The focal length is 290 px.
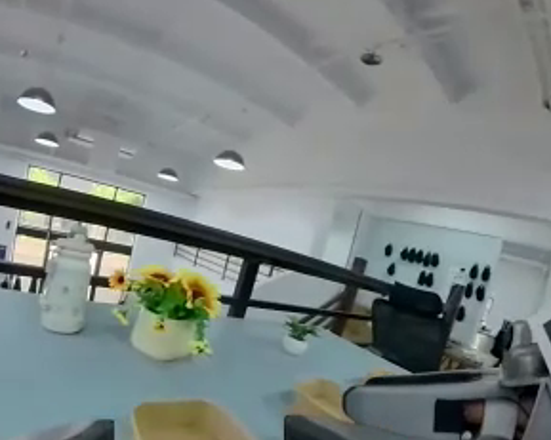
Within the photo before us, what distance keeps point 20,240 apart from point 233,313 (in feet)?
20.868

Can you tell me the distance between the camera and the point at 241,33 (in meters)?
3.577

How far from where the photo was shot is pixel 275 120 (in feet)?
17.501

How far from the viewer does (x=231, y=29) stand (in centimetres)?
352.1

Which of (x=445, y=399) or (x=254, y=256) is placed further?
(x=254, y=256)

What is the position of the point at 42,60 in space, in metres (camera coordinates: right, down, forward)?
(-3.392, -2.757, 3.495)

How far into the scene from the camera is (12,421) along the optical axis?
16.2 centimetres

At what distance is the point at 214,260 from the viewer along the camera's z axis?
6425 millimetres

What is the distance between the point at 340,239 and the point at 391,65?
312.8 centimetres

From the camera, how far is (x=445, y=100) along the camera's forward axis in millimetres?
3822

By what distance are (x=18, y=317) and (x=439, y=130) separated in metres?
4.489

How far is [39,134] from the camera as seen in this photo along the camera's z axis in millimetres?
4900

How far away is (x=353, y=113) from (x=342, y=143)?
21.11 inches

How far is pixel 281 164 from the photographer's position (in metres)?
5.633

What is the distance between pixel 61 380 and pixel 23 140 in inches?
288.23

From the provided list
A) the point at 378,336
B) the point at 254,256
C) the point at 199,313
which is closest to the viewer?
the point at 199,313

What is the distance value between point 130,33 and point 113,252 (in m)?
4.343

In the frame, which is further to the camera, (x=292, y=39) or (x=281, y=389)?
(x=292, y=39)

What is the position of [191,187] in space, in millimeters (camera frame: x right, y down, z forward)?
(-2038, -852, 7066)

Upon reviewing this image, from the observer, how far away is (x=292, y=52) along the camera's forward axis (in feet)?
12.488

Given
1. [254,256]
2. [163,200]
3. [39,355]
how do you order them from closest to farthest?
[39,355], [254,256], [163,200]

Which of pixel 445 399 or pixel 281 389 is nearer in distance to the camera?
pixel 445 399

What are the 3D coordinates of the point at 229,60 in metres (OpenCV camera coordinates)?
(-0.559, -2.311, 4.028)
